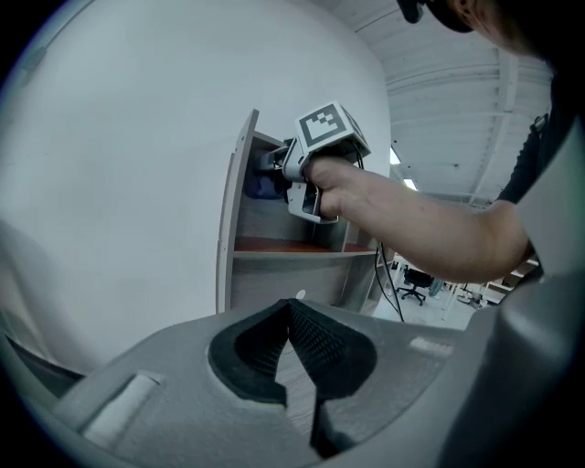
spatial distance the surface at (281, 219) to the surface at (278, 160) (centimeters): 22.8
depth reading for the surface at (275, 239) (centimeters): 41.3
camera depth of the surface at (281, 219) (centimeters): 42.5
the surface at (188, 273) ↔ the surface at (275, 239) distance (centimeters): 26.1
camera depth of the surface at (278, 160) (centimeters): 21.2
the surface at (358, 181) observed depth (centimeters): 15.2
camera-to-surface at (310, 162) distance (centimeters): 17.0
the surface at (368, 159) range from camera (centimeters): 65.1
